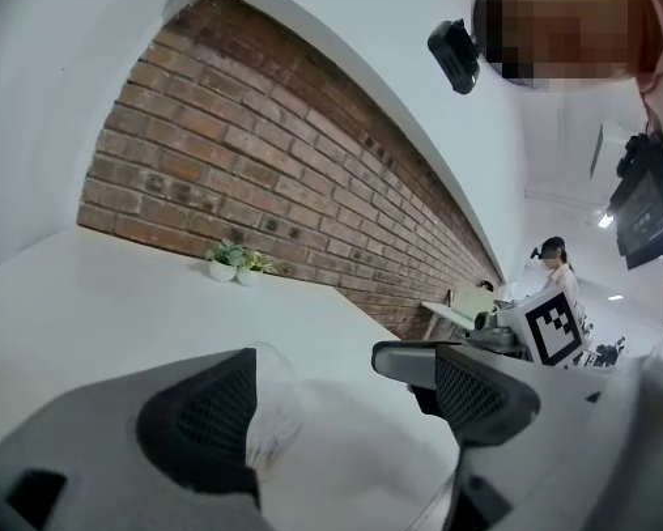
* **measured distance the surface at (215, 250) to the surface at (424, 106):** 78.9 cm
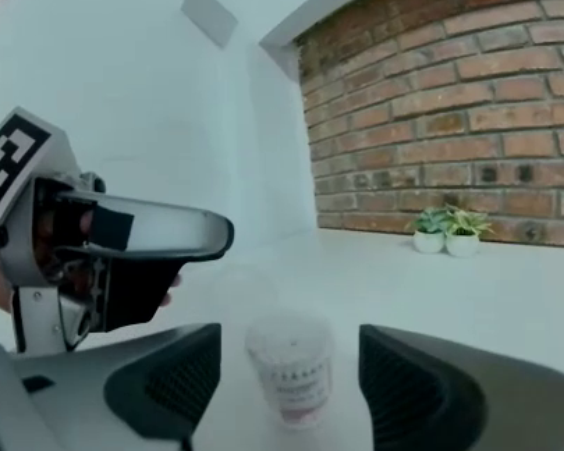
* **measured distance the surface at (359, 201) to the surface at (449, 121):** 31.0 cm
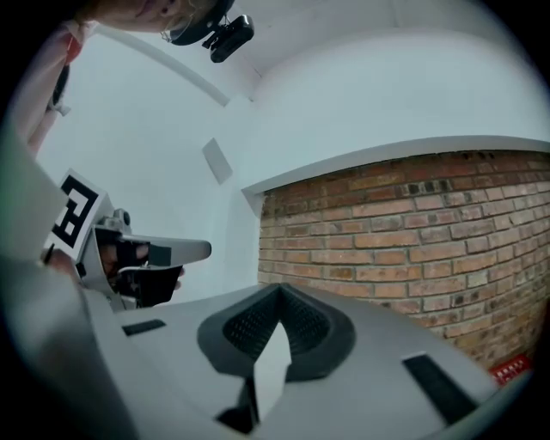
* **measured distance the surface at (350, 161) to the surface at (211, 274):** 77.2 cm
